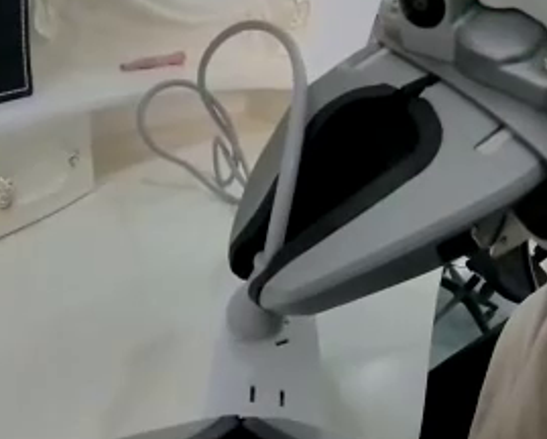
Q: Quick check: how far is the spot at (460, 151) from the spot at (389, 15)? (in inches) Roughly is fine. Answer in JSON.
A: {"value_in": 3}
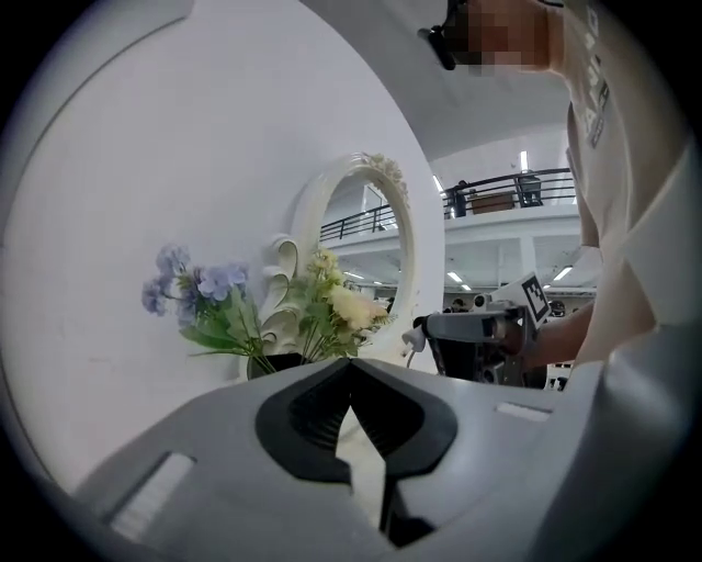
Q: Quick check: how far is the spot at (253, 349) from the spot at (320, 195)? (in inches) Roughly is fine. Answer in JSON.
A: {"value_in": 13}
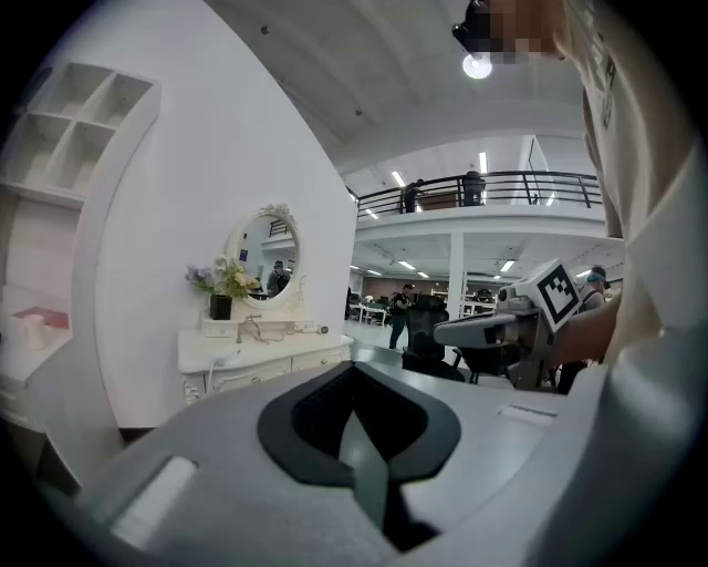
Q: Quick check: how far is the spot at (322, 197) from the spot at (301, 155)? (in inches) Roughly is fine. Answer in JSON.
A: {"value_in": 16}
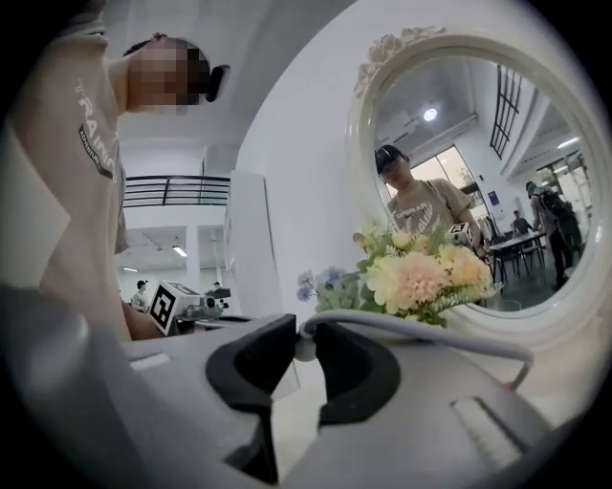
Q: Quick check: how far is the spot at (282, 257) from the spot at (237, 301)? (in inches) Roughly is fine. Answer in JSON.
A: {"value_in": 15}
